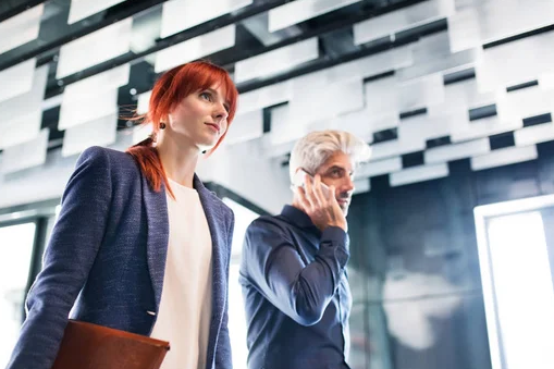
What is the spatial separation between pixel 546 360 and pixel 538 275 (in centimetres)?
64

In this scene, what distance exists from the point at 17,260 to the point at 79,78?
79.4 inches

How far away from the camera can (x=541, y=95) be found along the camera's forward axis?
375 cm

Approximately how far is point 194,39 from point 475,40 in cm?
151

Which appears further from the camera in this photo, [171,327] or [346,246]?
[346,246]

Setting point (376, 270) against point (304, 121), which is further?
point (376, 270)

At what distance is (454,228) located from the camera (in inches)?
193

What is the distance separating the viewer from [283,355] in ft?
4.81

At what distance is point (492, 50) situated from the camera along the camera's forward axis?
333cm

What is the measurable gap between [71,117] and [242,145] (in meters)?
1.37

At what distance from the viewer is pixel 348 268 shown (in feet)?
17.2

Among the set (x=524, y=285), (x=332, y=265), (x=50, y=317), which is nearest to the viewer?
(x=50, y=317)

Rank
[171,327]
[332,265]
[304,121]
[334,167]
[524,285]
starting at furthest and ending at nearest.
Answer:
[524,285] > [304,121] > [334,167] > [332,265] > [171,327]

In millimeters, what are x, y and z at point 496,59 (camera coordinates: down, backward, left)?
(-717, -3336, -1259)

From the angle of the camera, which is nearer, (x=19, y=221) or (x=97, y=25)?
(x=97, y=25)

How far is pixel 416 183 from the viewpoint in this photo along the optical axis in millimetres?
5205

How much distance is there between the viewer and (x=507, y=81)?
3.41m

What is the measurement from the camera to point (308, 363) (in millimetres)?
1437

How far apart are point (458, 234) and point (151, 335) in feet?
14.0

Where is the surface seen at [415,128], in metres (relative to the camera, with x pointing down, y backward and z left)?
(-0.41, -4.26, -1.01)

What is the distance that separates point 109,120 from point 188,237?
3.08 meters

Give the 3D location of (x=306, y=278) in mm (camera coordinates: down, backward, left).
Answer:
(225, -1397, -71)

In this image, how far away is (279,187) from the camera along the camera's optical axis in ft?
17.1
